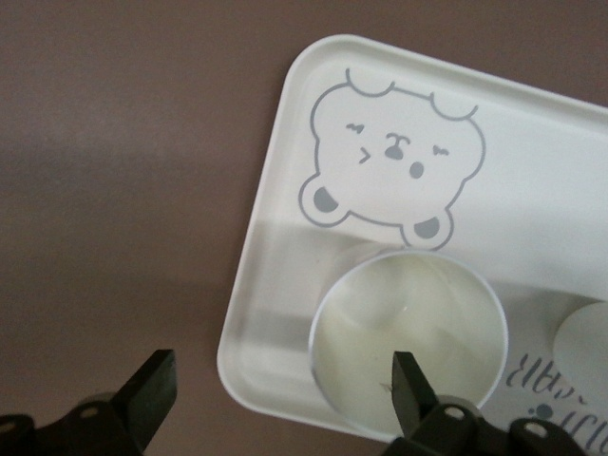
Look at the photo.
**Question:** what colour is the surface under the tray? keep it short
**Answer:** Brown

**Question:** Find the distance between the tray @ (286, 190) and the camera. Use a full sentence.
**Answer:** Relative to the camera, the tray @ (286, 190) sits at a depth of 21.4 cm.

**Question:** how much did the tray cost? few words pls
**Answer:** Can't tell from a photo.

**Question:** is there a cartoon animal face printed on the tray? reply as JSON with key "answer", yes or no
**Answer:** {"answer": "yes"}

